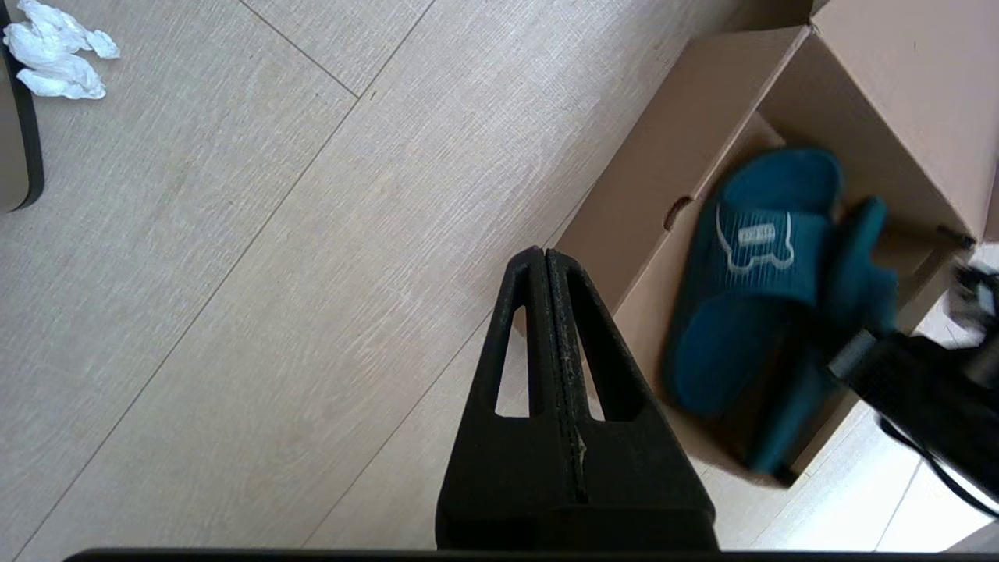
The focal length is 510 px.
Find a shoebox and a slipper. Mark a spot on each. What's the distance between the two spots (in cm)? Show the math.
Shoebox: at (869, 84), depth ≈ 39.7 cm
Slipper: at (765, 227), depth ≈ 47.8 cm
Gap across the image ≈ 11.1 cm
Depth gap = 47.8 - 39.7 = 8.1 cm
Straight-line distance = sqrt(gap across the image^2 + depth gap^2) = sqrt(11.1^2 + 8.1^2) = 13.7 cm
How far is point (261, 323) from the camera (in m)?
0.38
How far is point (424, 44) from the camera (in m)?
0.36
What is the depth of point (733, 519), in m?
0.68
